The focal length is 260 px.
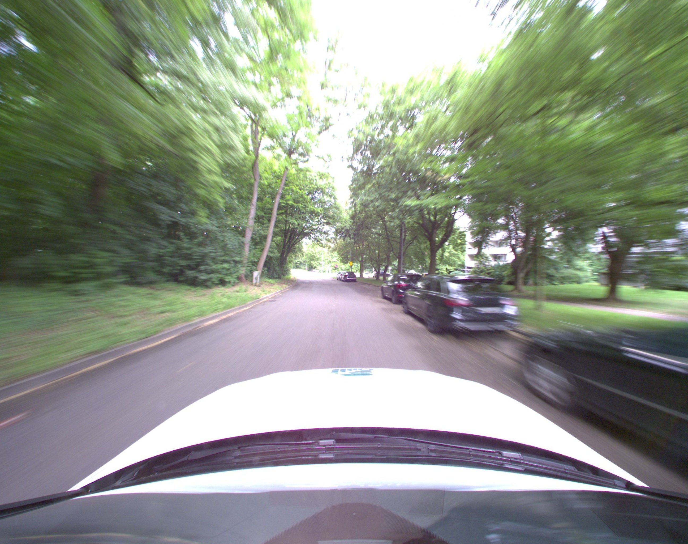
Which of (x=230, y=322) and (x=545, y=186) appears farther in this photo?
(x=230, y=322)

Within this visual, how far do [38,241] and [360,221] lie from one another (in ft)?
61.9

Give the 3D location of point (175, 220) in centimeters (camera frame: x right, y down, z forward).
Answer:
(-884, -251, 1309)

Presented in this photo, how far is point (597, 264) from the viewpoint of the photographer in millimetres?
11660

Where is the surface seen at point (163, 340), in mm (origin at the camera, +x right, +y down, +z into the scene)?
(-4236, 1580, 5893)

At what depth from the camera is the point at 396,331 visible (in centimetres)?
656

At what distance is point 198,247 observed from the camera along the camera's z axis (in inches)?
570

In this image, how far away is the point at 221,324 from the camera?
7.71 meters

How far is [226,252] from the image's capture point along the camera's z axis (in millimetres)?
15458

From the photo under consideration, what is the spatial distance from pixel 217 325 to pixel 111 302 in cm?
288

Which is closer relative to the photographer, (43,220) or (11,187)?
(11,187)

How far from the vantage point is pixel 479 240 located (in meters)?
27.7

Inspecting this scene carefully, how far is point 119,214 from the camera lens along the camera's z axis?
793 centimetres

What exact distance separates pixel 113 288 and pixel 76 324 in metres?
2.93

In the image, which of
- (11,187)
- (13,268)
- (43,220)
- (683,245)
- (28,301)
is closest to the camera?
(28,301)

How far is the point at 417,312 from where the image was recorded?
25.7 ft

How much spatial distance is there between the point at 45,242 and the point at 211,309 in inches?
213

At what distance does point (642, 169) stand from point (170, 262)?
53.3ft

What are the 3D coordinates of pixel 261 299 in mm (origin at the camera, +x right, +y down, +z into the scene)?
(-4618, 1529, 13667)

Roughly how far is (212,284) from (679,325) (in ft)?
51.3

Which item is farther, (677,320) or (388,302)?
(388,302)

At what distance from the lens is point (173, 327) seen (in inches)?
259

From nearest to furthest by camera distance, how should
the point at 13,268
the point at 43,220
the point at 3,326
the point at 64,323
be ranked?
the point at 3,326
the point at 64,323
the point at 13,268
the point at 43,220
